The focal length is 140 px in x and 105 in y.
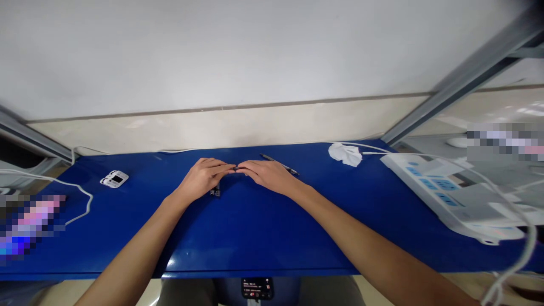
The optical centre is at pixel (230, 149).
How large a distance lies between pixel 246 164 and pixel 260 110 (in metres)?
0.20

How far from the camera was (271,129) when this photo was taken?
42.7 centimetres

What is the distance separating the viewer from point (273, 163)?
0.32 metres

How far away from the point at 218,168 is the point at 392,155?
1.602 ft

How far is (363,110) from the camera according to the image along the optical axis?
15.20 inches

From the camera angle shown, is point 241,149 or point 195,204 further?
point 241,149

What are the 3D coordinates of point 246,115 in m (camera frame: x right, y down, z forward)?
(0.046, -0.129, 0.384)

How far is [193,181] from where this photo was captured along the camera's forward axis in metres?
0.30

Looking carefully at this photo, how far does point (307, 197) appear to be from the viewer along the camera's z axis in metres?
0.27

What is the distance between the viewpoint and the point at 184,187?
30.1 cm

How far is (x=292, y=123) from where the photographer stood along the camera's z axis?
1.334 feet

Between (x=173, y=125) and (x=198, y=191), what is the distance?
0.869 feet

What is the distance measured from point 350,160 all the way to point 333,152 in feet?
0.16

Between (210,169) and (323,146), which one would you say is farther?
(323,146)

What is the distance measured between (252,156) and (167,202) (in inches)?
14.10

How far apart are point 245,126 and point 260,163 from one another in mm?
169

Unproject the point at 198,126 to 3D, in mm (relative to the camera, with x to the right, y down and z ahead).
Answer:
(-99, -95, 418)

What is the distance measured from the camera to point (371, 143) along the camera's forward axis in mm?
477

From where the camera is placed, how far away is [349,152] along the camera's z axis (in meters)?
0.37

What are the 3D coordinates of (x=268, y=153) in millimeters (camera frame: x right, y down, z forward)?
(148, 19, 524)
